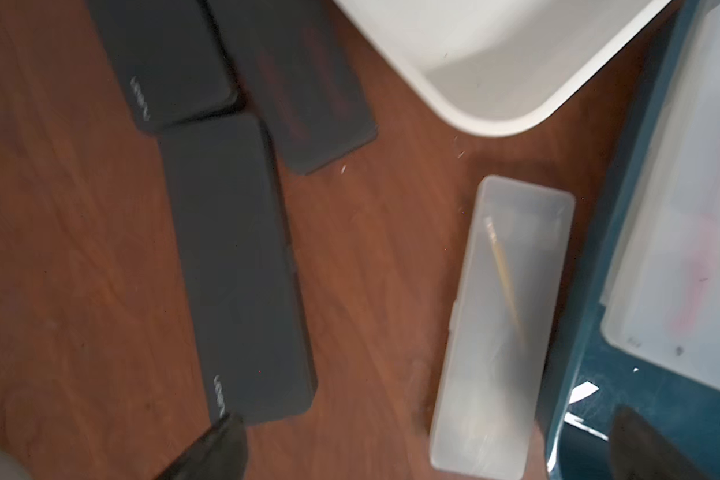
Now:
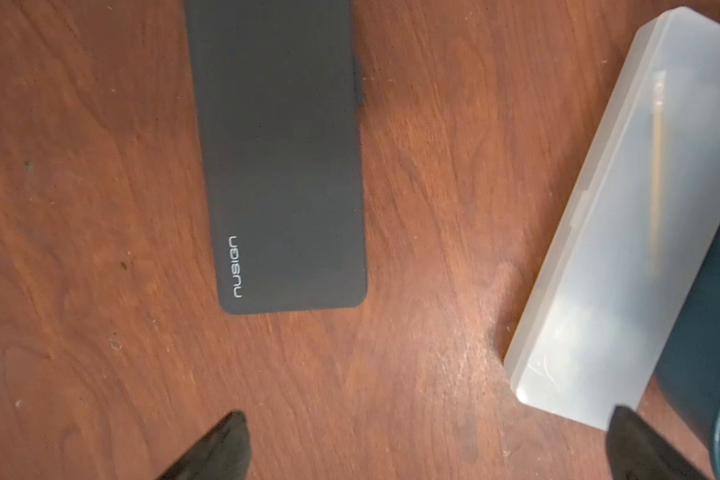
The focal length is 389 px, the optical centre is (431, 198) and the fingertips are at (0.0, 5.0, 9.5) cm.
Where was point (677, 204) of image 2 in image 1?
[524, 297]
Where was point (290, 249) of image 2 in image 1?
[255, 380]
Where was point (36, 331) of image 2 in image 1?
[89, 464]
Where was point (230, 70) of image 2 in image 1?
[206, 271]
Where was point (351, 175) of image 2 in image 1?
[293, 323]
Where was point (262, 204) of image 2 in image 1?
[234, 352]
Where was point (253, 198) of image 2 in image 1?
[227, 349]
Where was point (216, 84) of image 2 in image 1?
[198, 281]
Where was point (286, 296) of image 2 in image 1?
[257, 413]
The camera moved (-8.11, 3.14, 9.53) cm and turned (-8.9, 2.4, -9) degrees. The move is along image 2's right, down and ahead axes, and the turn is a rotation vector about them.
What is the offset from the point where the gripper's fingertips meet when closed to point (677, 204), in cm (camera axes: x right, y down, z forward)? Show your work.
Match in image 1: (524, 297)
Lens distortion: small
Without the rotation = (524, 297) rotated by (8.9, -2.4, 9) degrees = (493, 246)
Shift in x = 493 - 677 = -184 px
Pixels from centre = 493 - 431 = 62 px
Depth = (focal length * move right - pixels from centre * move ahead) / shift = (389 * (-8.11) - 62 * 9.53) / (-184) = (-3154.79 - 590.86) / (-184) = -3745.65 / (-184) = 20.4 cm
Right of the camera = (x - centre x) * depth / focal length = (677 - 431) * 20.4 / 389 = 12.9 cm
Down from the camera = (y - centre y) * depth / focal length = (204 - 198) * 20.4 / 389 = 0.3 cm
From the fingertips = (right, down, depth) - fingertips = (12.9, 0.3, 20.4) - (0.0, 5.0, 9.5) = (12.9, -4.7, 10.9) cm
Between the fingers? no
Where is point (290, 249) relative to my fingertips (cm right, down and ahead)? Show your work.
Match in image 1: (255, 380)
Lens distortion: small
Without the rotation = (255, 380) rotated by (8.9, -2.4, 9) degrees = (224, 285)
Shift in x = 224 - 290 = -66 px
Pixels from centre = 224 - 431 = -207 px
Depth = (focal length * move right - pixels from centre * move ahead) / shift = (389 * (-8.11) - (-207) * 9.53) / (-66) = (-3154.79 - (-1972.71)) / (-66) = -1182.08 / (-66) = 17.9 cm
Right of the camera = (x - centre x) * depth / focal length = (290 - 431) * 17.9 / 389 = -6.5 cm
Down from the camera = (y - centre y) * depth / focal length = (249 - 198) * 17.9 / 389 = 2.3 cm
From the fingertips = (right, down, depth) - fingertips = (-6.5, 2.3, 17.9) - (0.0, 5.0, 9.5) = (-6.5, -2.7, 8.4) cm
Between the fingers? no
